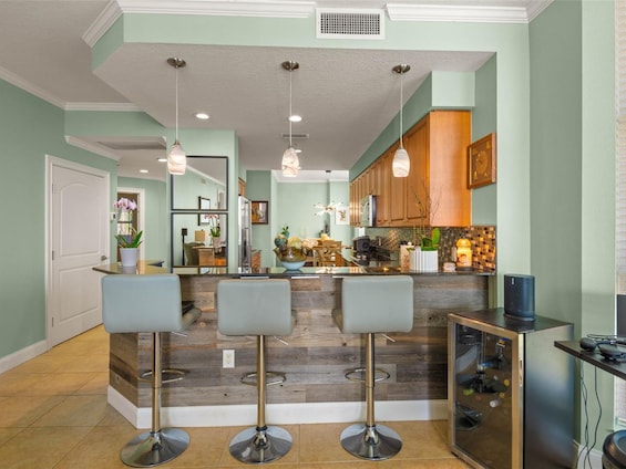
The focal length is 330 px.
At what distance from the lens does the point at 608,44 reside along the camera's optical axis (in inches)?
70.3

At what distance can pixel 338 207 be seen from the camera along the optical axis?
29.9 ft

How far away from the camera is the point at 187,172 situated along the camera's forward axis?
3985 mm

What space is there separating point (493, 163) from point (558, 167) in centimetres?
38

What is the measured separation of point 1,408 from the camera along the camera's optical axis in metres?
2.59

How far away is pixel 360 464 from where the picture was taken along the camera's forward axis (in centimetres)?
196

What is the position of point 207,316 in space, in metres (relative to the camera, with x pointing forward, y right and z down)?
(2.40, -0.76, 0.60)

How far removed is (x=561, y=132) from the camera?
1970mm

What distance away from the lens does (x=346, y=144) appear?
4.72 meters

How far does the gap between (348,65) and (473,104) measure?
1019 millimetres

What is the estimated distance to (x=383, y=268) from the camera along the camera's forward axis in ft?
8.95

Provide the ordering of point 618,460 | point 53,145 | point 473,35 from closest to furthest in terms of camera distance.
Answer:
point 618,460 → point 473,35 → point 53,145

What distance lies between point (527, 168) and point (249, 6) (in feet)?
7.11

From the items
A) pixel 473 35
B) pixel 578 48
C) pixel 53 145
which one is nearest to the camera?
pixel 578 48

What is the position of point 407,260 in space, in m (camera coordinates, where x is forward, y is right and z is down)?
(2.73, 0.79, 0.22)

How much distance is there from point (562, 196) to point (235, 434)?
2.61 metres

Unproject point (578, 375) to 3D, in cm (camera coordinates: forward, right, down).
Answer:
(186, 152, 81)

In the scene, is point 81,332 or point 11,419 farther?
point 81,332

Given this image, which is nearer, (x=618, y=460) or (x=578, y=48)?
(x=618, y=460)

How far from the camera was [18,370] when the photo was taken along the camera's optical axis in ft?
10.7

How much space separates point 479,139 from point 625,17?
0.95m

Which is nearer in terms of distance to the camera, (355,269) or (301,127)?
(355,269)

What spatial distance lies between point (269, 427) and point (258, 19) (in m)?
2.79
